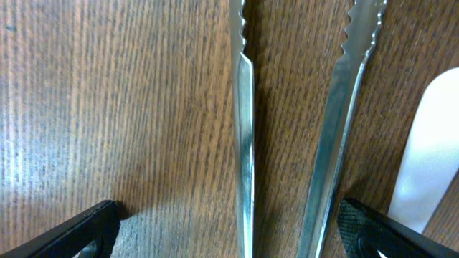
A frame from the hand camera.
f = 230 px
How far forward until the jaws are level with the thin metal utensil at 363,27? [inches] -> 0.5 in
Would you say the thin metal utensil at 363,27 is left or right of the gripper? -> right
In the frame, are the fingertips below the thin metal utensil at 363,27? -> yes
